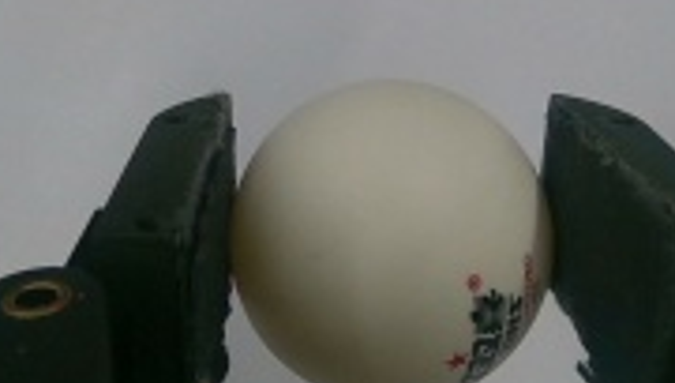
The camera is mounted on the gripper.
Would you say the spot at pixel column 16, row 65 is behind the spot at pixel column 586, row 283, depth-wise, from the camera's view? Write 1 for yes and 0 for no.
1
Compare the spot at pixel column 110, row 99 with the spot at pixel column 373, row 197: which one is closer to the camera?
The spot at pixel column 373, row 197
Could you estimate how far the spot at pixel column 290, row 321 is from the camera?
Approximately 8.2 centimetres
